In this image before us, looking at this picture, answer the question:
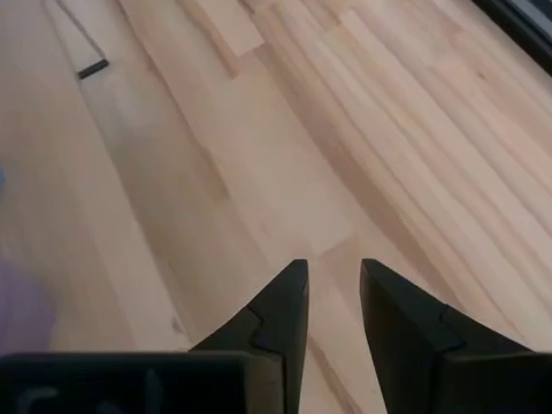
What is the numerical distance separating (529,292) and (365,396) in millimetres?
187

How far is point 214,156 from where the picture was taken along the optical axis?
437mm

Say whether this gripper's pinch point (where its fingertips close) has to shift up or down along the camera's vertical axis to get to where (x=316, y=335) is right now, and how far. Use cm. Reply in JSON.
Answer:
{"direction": "down", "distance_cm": 10.4}

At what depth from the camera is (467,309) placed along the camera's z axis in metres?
0.342

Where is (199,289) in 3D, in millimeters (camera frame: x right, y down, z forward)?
(-77, 84, 386)

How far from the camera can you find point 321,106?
44.1 cm

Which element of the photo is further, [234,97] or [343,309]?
[234,97]

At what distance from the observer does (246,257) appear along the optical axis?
0.391 m

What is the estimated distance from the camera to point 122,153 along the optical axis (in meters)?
0.457

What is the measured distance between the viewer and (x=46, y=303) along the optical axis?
0.764 ft

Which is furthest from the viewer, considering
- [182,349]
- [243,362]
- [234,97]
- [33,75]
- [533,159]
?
[234,97]

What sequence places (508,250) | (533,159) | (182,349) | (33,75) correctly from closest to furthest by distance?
(182,349) → (33,75) → (508,250) → (533,159)

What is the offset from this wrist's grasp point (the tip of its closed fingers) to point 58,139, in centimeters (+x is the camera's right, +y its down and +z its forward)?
(-18.0, -6.9, 18.2)

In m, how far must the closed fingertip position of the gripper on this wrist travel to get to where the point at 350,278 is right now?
0.271

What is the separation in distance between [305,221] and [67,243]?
21.8 centimetres

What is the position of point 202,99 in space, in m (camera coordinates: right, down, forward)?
(-0.088, -0.132, 0.467)

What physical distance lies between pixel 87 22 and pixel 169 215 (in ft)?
1.078

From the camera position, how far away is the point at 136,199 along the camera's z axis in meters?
0.432

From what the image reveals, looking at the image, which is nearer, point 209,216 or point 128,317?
point 128,317

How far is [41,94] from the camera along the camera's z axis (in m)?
0.307

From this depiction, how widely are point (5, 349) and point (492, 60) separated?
529 mm

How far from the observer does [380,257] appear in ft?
1.217

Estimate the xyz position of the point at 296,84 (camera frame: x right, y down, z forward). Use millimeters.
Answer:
(26, -150, 456)

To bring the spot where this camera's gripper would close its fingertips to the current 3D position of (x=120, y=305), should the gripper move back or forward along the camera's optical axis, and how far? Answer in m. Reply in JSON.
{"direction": "forward", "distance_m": 0.131}

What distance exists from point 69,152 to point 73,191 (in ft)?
0.107

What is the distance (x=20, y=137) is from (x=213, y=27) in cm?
30.4

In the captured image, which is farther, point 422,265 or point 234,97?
point 234,97
